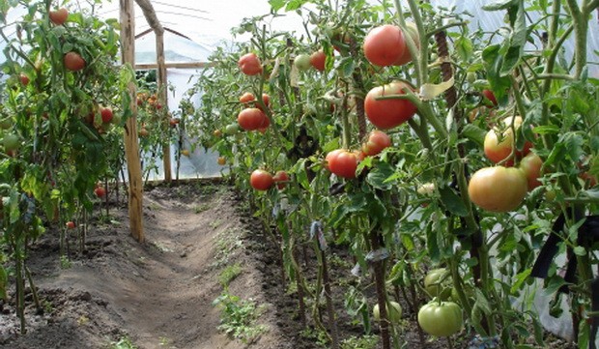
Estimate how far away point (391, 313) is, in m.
2.256
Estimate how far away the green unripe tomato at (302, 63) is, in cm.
217.2
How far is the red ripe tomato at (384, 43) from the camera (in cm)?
138.0
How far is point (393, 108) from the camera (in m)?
1.409
